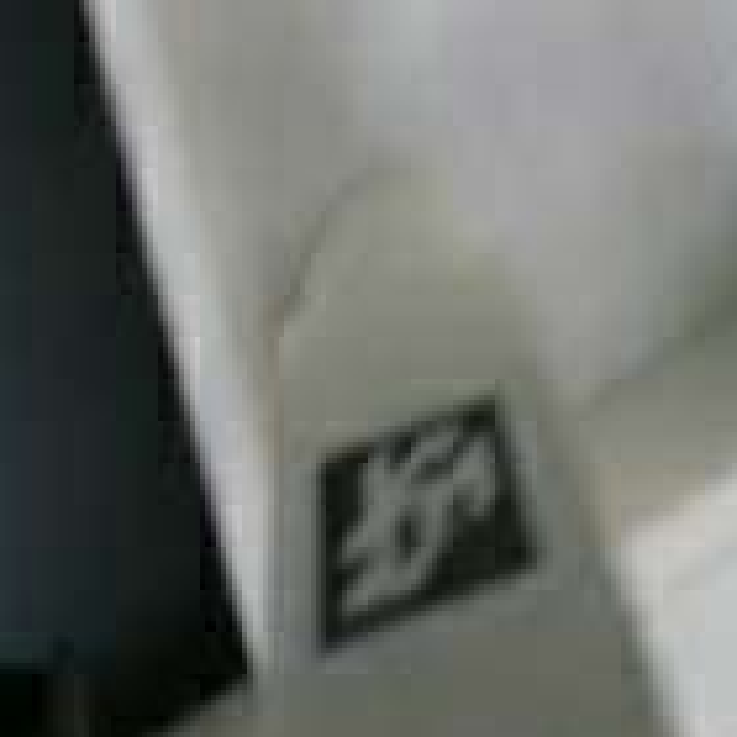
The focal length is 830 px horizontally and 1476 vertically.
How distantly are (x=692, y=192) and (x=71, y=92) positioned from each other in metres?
0.103

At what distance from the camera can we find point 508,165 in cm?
13.6

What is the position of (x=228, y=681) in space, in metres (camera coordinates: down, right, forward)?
(0.033, -0.026, 0.160)

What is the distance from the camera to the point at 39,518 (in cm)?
15.0

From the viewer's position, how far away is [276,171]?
0.133m

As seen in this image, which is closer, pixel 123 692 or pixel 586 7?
pixel 586 7

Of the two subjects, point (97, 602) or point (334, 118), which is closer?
point (334, 118)

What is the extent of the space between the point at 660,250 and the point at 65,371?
0.336 ft

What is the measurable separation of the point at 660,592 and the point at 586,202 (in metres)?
0.037

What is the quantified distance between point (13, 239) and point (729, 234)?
120 mm

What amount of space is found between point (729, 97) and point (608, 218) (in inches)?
0.87

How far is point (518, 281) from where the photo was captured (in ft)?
0.461

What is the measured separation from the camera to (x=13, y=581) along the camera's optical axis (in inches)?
5.99

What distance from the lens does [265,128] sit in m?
0.131

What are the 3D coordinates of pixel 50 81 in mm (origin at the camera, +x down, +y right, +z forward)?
(-26, -51, 132)

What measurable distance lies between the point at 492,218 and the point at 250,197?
0.040 m

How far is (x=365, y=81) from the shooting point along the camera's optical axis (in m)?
0.131

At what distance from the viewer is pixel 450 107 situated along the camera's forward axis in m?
0.133

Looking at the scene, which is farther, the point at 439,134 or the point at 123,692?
the point at 123,692

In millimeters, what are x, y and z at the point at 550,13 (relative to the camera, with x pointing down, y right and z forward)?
(-32, 29, 130)

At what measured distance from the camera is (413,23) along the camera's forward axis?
0.424ft
